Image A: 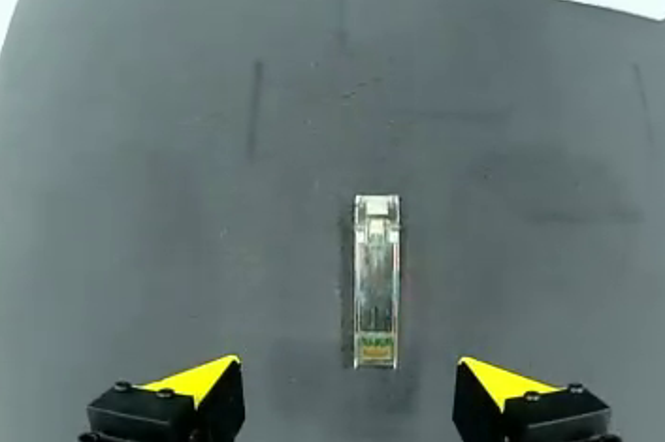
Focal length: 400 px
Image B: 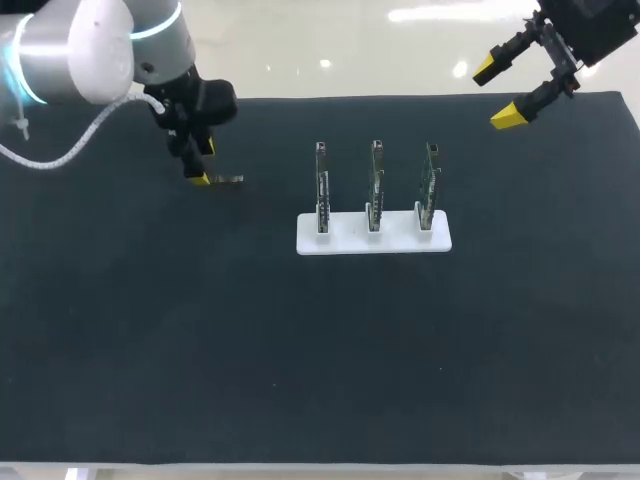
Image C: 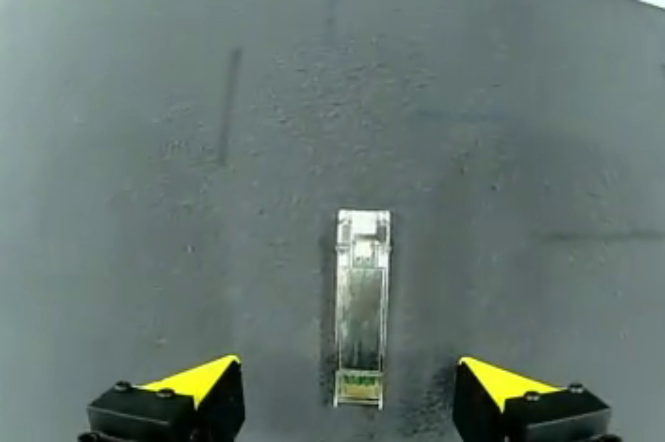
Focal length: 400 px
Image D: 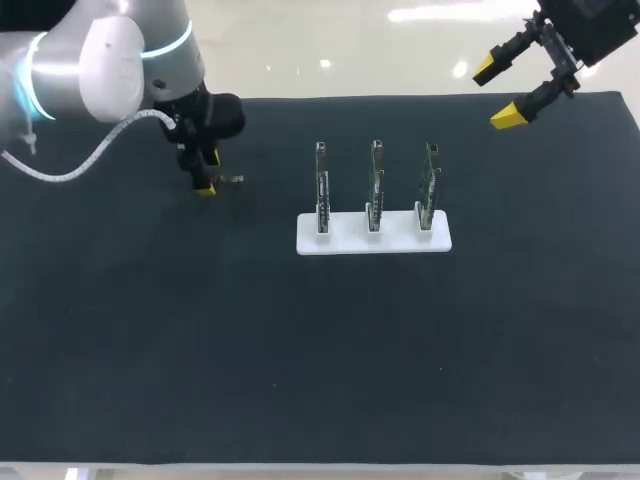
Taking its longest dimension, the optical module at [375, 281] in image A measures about 0.058 m.
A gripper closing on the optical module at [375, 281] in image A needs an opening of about 0.016 m.
